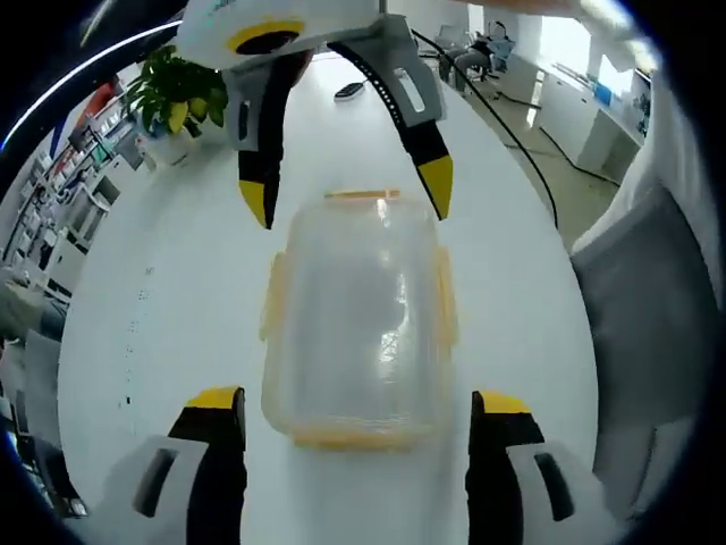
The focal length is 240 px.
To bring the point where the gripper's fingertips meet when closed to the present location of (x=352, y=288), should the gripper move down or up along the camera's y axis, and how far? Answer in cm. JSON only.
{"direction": "up", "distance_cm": 4.4}

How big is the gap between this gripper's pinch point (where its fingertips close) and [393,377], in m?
0.071

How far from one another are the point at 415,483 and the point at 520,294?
0.197 meters

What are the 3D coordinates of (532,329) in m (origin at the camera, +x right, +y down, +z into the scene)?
(0.165, 0.046, 0.181)

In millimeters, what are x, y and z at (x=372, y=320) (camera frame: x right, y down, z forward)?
(12, 34, 207)

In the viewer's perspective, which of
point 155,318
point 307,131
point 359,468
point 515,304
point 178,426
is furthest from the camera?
point 307,131

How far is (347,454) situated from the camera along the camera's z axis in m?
0.157

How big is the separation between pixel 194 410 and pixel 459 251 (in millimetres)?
246

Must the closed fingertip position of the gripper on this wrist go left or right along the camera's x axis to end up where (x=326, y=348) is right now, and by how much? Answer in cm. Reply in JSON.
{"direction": "left", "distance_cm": 2.6}

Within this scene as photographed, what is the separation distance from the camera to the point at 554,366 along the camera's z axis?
0.161 meters

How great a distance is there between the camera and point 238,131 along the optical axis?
0.112m

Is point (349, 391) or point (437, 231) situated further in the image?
point (437, 231)

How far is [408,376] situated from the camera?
7.16 inches

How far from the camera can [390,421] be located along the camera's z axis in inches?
6.55

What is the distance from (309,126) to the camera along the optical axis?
39.2 cm

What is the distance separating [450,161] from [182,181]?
1.798 feet

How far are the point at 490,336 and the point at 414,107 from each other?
0.186m

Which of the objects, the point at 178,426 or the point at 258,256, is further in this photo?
the point at 258,256

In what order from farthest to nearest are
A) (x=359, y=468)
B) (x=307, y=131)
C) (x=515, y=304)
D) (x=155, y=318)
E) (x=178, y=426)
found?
(x=307, y=131), (x=155, y=318), (x=515, y=304), (x=359, y=468), (x=178, y=426)

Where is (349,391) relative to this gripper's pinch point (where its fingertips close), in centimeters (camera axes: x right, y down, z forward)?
(-0.5, 3.9, 5.7)

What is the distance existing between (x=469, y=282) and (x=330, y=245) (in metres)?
0.144

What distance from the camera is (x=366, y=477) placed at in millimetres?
146

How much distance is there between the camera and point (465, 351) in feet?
0.605

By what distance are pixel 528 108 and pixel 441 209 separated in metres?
3.442

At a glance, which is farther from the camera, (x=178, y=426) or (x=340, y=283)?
(x=340, y=283)

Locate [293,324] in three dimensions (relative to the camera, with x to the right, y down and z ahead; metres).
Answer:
(-0.061, 0.039, 0.212)

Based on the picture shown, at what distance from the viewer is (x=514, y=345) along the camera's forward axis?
0.178 meters
